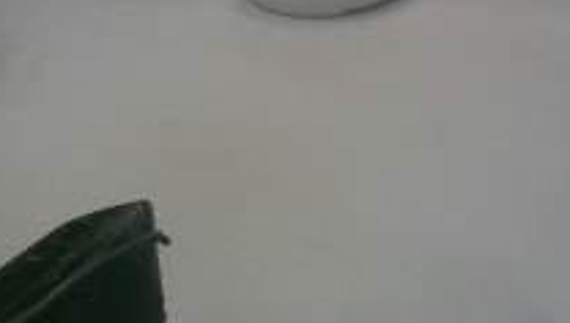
[INFO] distance from camera to the spot at (272, 310): 8 in.
[INFO] the spot at (456, 171) vs the spot at (26, 294) nearer: The spot at (26, 294).
[INFO] the spot at (80, 165) camera range: 11 in.
[INFO] the spot at (497, 75) minus the spot at (524, 291) depth: 5 in.
[INFO] the spot at (541, 171) distance from lens: 9 in.
[INFO] the spot at (456, 171) → the spot at (524, 291) length: 3 in.
